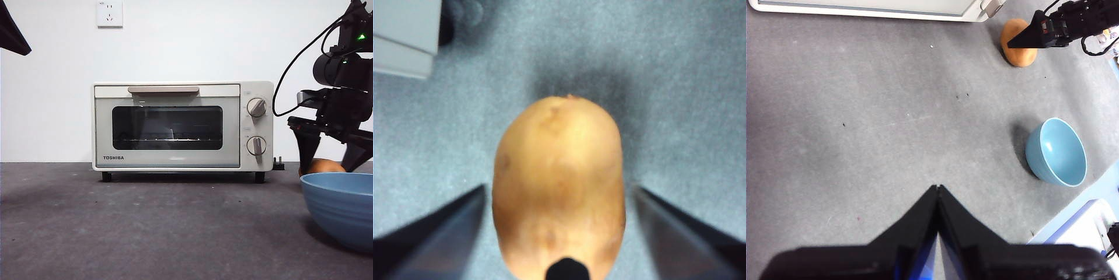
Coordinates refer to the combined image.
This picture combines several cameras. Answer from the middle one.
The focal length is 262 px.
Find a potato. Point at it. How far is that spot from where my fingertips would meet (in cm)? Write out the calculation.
Where the fingertips would meet: at (564, 190), depth ~ 13.4 cm
Potato: at (559, 186), depth ~ 9.3 cm
Ahead = object depth - fingertip depth = 9.3 - 13.4 = -4.1 cm
Right of the fingertips ~ -0.1 cm
Down from the fingertips ~ -0.9 cm
Total distance = sqrt(ahead**2 + right**2 + down**2) = sqrt((-4.1)**2 + (-0.1)**2 + (-0.9)**2) = 4.2 cm
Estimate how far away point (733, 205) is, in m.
0.15
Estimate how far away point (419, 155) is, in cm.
17.2
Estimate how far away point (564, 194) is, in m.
0.09
